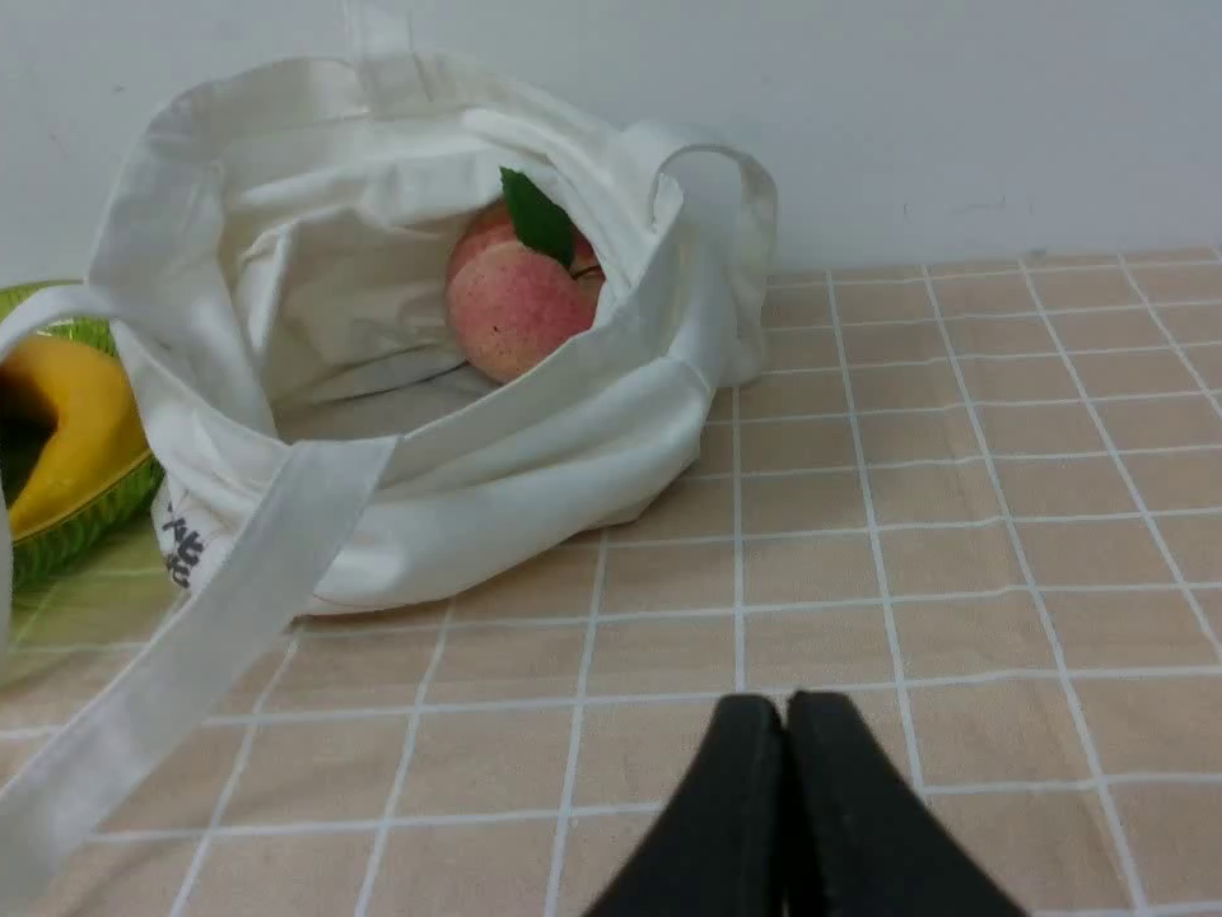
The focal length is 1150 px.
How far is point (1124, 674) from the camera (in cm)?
35.5
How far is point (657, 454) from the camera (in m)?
0.386
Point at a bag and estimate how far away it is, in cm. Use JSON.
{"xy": [378, 479], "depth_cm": 33.3}
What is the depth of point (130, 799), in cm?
34.0
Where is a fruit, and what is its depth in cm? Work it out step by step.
Pixel: (519, 294)
Opposite edges: (472, 365), (566, 218)
Size in the image = √((566 - 472)² + (365 - 218)²) = 174 px
True size ≈ 7.3 cm
Depth = focal length × true size / size in the image = 1150 × 7.3 / 174 = 48.2 cm
